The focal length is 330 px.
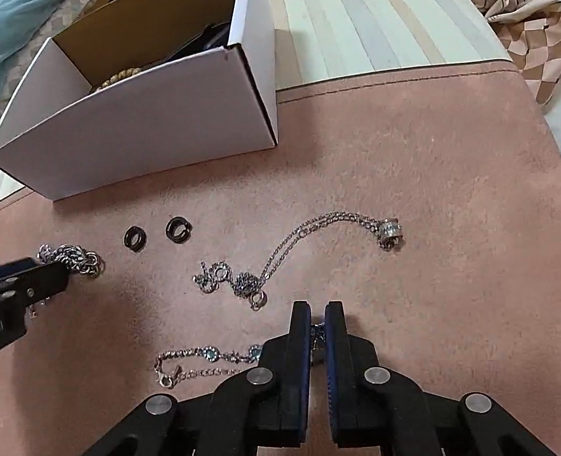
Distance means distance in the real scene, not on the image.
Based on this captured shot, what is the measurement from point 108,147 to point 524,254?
0.722 ft

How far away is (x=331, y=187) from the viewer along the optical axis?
0.157 meters

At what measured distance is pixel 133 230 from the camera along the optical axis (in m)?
0.173

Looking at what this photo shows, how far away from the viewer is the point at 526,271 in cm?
12.0

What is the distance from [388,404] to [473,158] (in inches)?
5.36

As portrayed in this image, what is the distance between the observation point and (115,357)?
0.492ft

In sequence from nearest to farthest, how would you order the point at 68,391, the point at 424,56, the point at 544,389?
the point at 544,389 → the point at 68,391 → the point at 424,56

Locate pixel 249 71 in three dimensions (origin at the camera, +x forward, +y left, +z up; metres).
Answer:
(0.122, 0.014, 0.063)

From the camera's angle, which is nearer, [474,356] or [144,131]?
[474,356]

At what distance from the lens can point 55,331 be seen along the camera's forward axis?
0.165 meters

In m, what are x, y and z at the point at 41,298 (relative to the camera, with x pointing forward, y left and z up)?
(0.150, 0.141, -0.040)

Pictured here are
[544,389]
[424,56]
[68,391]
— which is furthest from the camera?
[424,56]

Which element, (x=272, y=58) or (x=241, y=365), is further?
(x=272, y=58)

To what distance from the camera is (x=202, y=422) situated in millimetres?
63

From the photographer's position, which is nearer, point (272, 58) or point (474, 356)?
point (474, 356)

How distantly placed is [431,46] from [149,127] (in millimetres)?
184

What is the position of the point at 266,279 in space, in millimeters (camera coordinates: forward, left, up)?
(147, 7, -23)

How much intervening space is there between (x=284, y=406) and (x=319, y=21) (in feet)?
0.799

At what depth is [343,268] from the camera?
0.141m

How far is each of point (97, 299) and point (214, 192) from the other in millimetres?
93

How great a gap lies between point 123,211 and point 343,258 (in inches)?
5.20

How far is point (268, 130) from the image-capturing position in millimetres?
159

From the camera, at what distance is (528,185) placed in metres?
0.133
